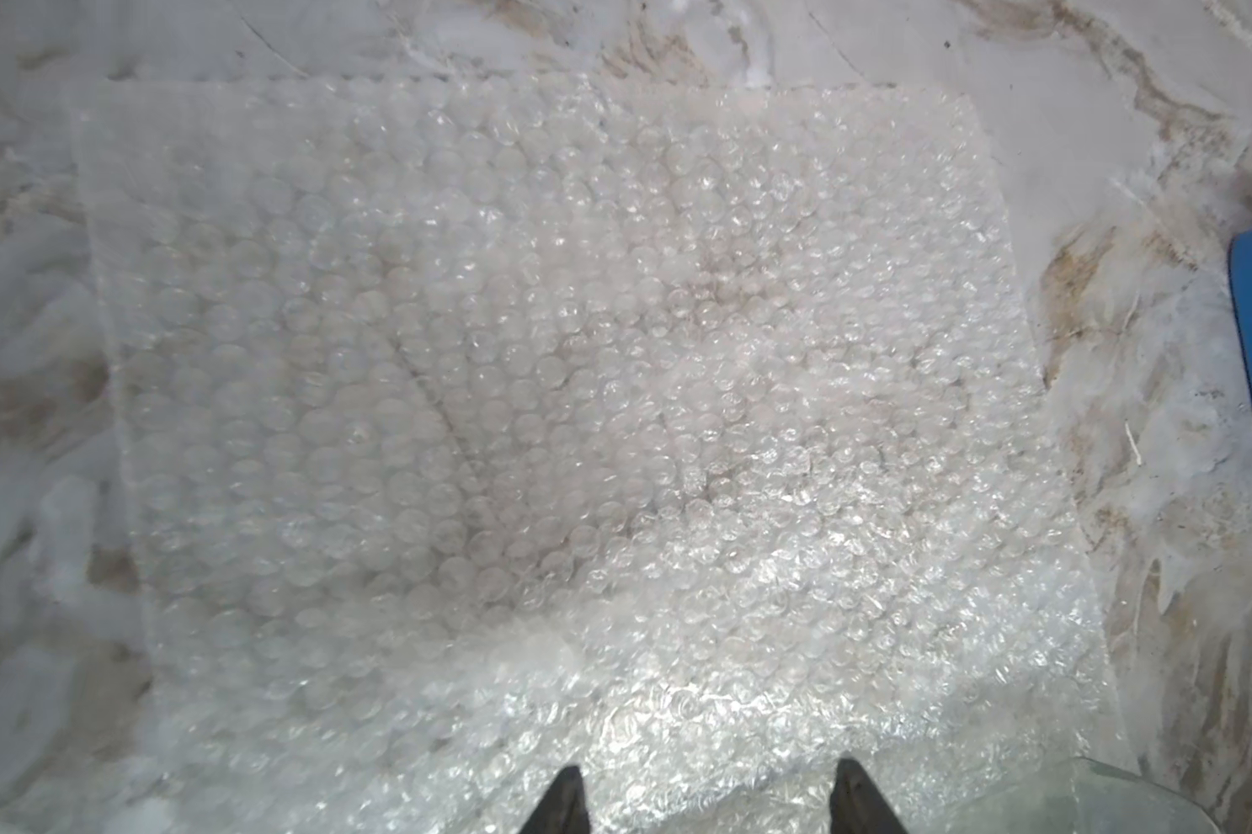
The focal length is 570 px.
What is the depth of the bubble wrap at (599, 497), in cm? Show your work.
Real size ≈ 30.3 cm
Opposite edges: (136, 557), (1048, 440)
Size in the image = √((1048 - 136)² + (557 - 440)²) = 919 px
Distance = focal length × real size / size in the image = 570 × 30.3 / 919 = 18.8 cm
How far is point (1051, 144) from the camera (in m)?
0.257
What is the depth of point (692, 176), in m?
0.205
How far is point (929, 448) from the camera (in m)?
0.219
